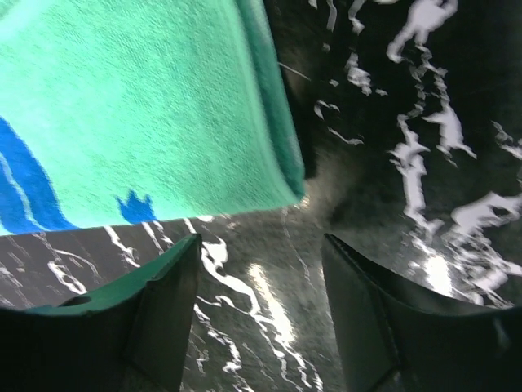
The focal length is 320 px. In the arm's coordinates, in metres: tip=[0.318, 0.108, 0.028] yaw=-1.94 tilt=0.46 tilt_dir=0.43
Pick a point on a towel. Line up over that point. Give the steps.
Towel: pixel (145, 112)
Where the gripper would land: (273, 218)
Offset right in the image ≈ -0.059 m
Offset up in the image ≈ 0.052 m
Image right, in the arm's axes = (cos(yaw), sin(yaw)) = (cos(-1.94), sin(-1.94)) = (-0.361, -0.933)
Image up, in the arm's axes = (-sin(yaw), cos(yaw)) = (0.933, -0.361)
Move = offset right · image right + offset up · image up = -0.059 · (-0.361, -0.933) + 0.052 · (0.933, -0.361) = (0.070, 0.036) m
New position = tip + move = (0.318, 0.108) + (0.070, 0.036) = (0.388, 0.144) m
Length of the move = √(0.070² + 0.036²) = 0.079 m
Lined up before the move (within 0.02 m)? 0.079 ≥ 0.02, so no
